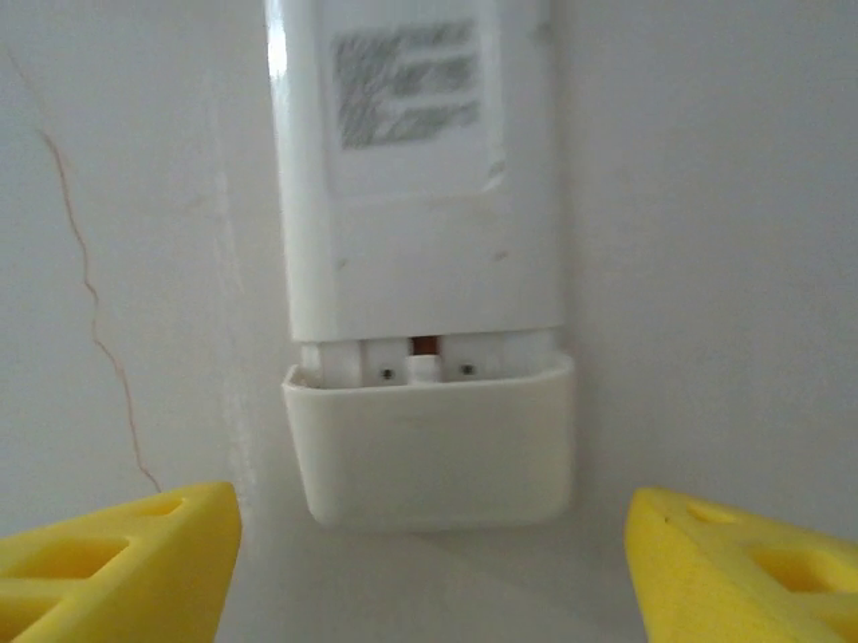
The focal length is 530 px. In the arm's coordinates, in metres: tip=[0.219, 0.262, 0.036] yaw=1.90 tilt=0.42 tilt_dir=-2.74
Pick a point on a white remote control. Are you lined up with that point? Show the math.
White remote control: at (418, 201)
Spot straight below the gripper: (434, 495)
Gap right in the picture ≈ -0.002 m
Gap up in the picture ≈ 0.055 m
Picture right, in the arm's axes = (cos(yaw), sin(yaw)) = (cos(1.90), sin(1.90)) = (-0.323, 0.946)
Picture up, in the arm's axes = (-sin(yaw), cos(yaw)) = (-0.946, -0.323)
Move = gap right · picture right + gap up · picture up = -0.002 · (-0.323, 0.946) + 0.055 · (-0.946, -0.323) = (-0.051, -0.020) m
Target = tip + move = (0.219, 0.262) + (-0.051, -0.020) = (0.168, 0.242) m
Length of the move = √((-0.051)² + (-0.020)²) = 0.055 m
Lined up (within 0.02 m)? 0.055 ≥ 0.02, so no
